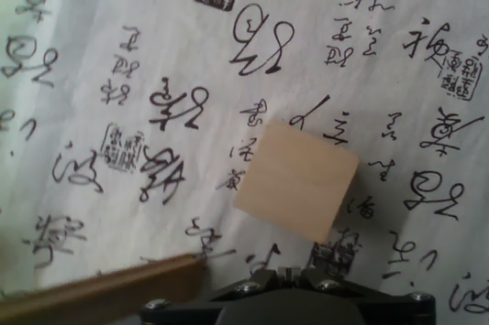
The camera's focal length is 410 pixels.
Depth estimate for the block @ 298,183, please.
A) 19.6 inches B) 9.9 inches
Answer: B
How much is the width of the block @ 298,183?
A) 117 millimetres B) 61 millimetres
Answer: B
